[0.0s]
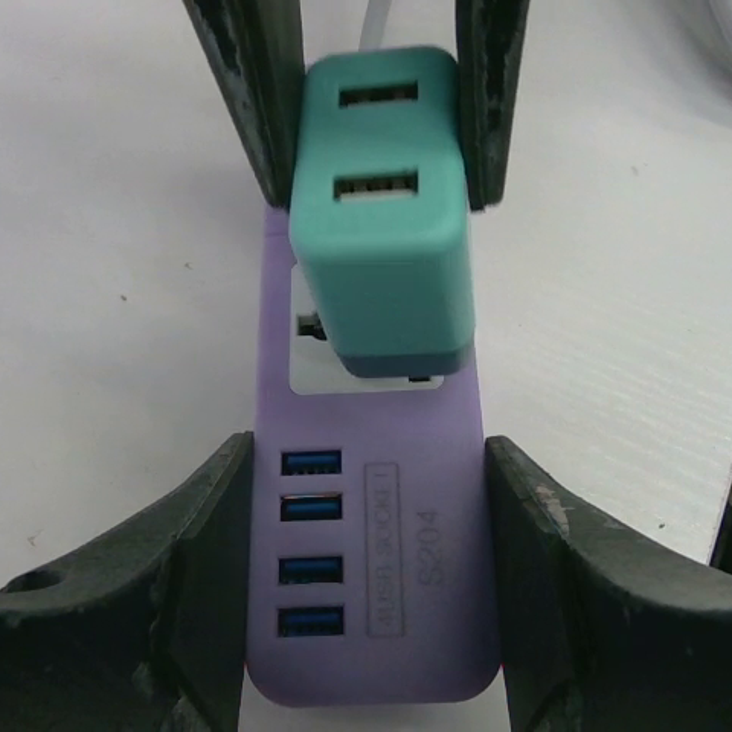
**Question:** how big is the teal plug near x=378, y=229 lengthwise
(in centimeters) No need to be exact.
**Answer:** 6

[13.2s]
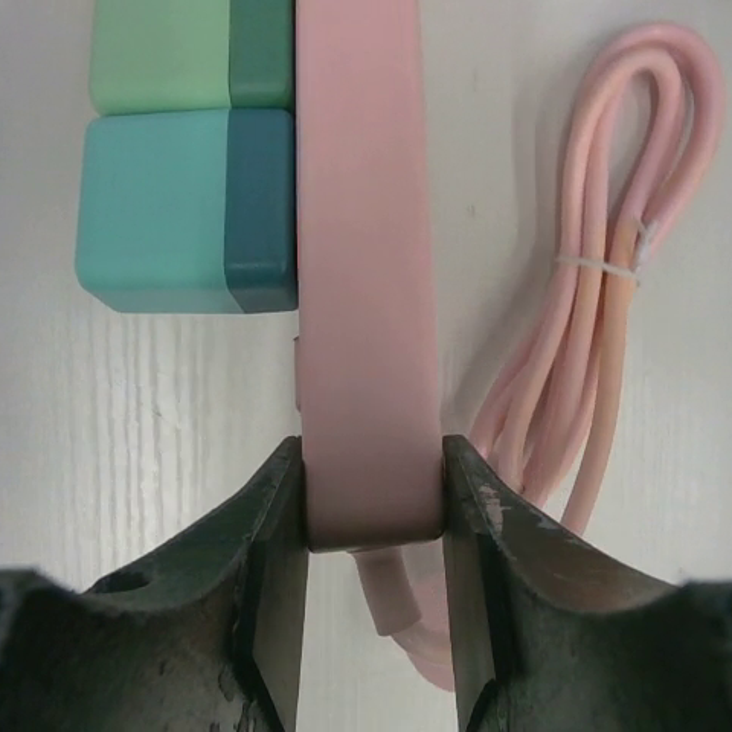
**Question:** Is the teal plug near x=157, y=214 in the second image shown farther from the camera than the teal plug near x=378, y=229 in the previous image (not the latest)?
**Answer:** Yes.

